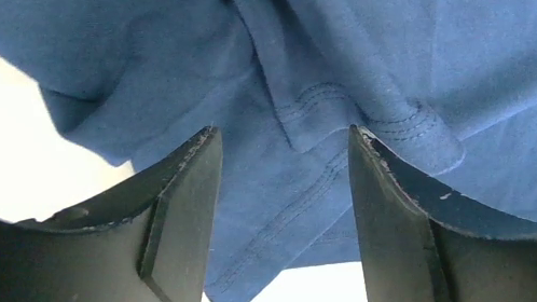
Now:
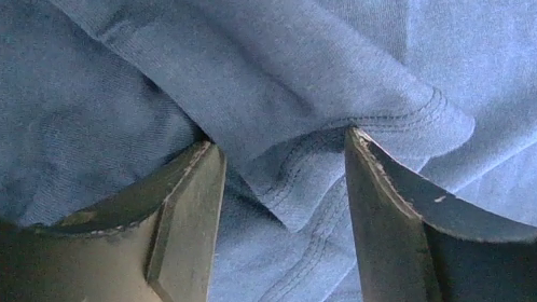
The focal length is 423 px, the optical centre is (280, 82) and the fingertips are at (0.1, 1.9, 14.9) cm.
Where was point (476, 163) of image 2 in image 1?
[496, 108]
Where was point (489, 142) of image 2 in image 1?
[509, 90]
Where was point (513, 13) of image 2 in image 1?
out of view
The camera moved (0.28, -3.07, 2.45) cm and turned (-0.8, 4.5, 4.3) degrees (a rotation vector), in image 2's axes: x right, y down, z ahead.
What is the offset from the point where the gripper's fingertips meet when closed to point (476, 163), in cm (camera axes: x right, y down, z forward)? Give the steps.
In image 1: (496, 108)
Lens distortion: small
Without the rotation = (496, 108) rotated by (0.8, -4.5, -4.3) degrees = (457, 87)
Parallax in y = 87 - 163 = -76 px
Pixels from centre = 87 - 82 = 5 px
Depth = (focal length * move down - pixels from centre * move ahead) / parallax = (423 * (-3.07) - 5 * 2.45) / (-76) = (-1298.61 - 12.25) / (-76) = -1310.86 / (-76) = 17.2 cm
Right of the camera = (x - centre x) * depth / focal length = (476 - 280) * 17.2 / 423 = 8.0 cm
Down from the camera = (y - centre y) * depth / focal length = (163 - 82) * 17.2 / 423 = 3.3 cm
From the fingertips = (right, down, depth) - fingertips = (8.0, 3.3, 17.2) - (0.1, 1.9, 14.9) = (7.9, 1.4, 2.3) cm
Would the fingertips close on that exact spot? no
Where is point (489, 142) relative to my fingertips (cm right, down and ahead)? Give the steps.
In image 1: (509, 90)
Lens distortion: small
Without the rotation = (509, 90) rotated by (0.8, -4.5, -4.3) degrees = (468, 69)
Parallax in y = 69 - 142 = -73 px
Pixels from centre = 69 - 82 = -13 px
Depth = (focal length * move down - pixels from centre * move ahead) / parallax = (423 * (-3.07) - (-13) * 2.45) / (-73) = (-1298.61 - (-31.85)) / (-73) = -1266.76 / (-73) = 17.4 cm
Right of the camera = (x - centre x) * depth / focal length = (489 - 280) * 17.4 / 423 = 8.6 cm
Down from the camera = (y - centre y) * depth / focal length = (142 - 82) * 17.4 / 423 = 2.5 cm
From the fingertips = (right, down, depth) - fingertips = (8.6, 2.5, 17.4) - (0.1, 1.9, 14.9) = (8.5, 0.6, 2.5) cm
Would the fingertips close on that exact spot? no
